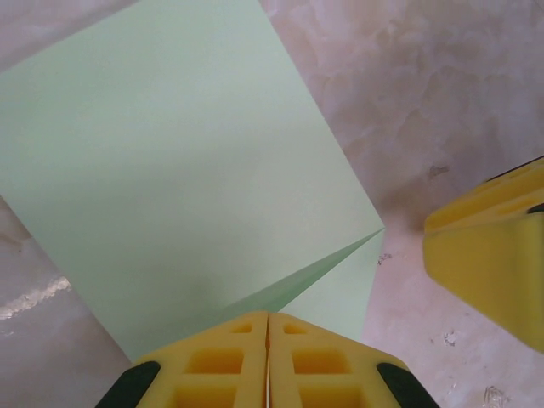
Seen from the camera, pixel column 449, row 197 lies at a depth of 161 mm.
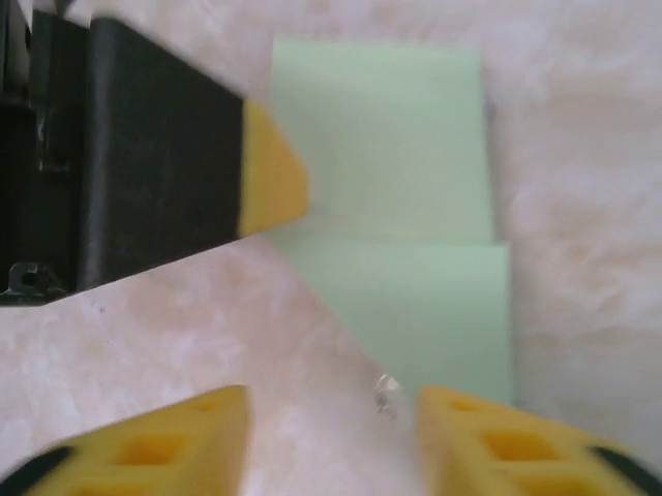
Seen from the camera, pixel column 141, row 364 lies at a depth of 216 mm.
